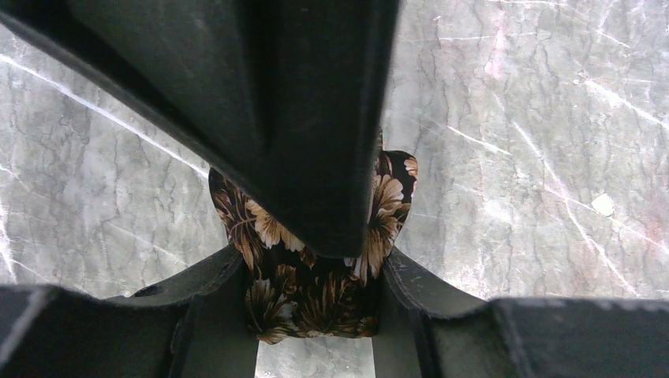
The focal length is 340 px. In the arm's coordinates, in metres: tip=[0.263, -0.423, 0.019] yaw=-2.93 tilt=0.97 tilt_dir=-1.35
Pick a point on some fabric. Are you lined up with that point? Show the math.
Fabric: pixel (312, 293)
Where the gripper would land if lowered vertically: (319, 230)
Offset right in the picture ≈ 0.001 m
Offset up in the picture ≈ -0.016 m
Picture right, in the arm's axes = (cos(yaw), sin(yaw)) = (cos(-2.93), sin(-2.93)) = (-0.978, -0.210)
Picture up, in the arm's axes = (-sin(yaw), cos(yaw)) = (0.210, -0.978)
Move = offset right · picture right + offset up · picture up = 0.001 · (-0.978, -0.210) + (-0.016) · (0.210, -0.978) = (-0.004, 0.015) m
New position = tip + move = (0.263, -0.423) + (-0.004, 0.015) = (0.259, -0.408) m
Distance to move = √((-0.004)² + 0.015²) = 0.016 m
Lined up (within 0.02 m)? 0.016 < 0.02, so yes
